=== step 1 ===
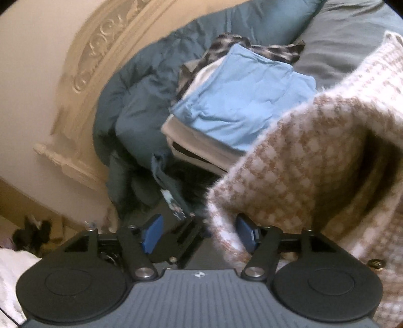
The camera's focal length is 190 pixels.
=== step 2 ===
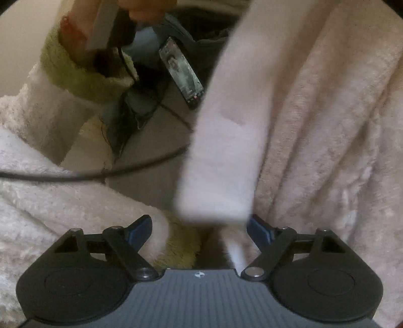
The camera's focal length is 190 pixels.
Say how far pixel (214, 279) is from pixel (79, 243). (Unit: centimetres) around 6.5 cm
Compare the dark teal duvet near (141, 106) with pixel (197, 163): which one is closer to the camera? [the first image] pixel (197, 163)
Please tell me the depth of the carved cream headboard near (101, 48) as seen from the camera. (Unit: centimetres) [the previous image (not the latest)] around 79.8 cm
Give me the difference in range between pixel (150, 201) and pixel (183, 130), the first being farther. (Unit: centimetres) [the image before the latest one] around 37.2 cm
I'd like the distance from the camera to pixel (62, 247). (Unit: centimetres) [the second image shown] around 7.0 cm
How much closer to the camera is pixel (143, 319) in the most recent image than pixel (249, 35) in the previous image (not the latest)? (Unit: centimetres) 50.4 cm
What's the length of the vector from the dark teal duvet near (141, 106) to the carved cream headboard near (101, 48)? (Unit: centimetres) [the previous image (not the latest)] around 64.1 cm
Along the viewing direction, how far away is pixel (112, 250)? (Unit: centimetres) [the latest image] around 7.3 cm
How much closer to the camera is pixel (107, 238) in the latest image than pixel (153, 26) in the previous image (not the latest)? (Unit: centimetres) 72.4 cm
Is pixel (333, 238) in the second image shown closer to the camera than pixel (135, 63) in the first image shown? yep
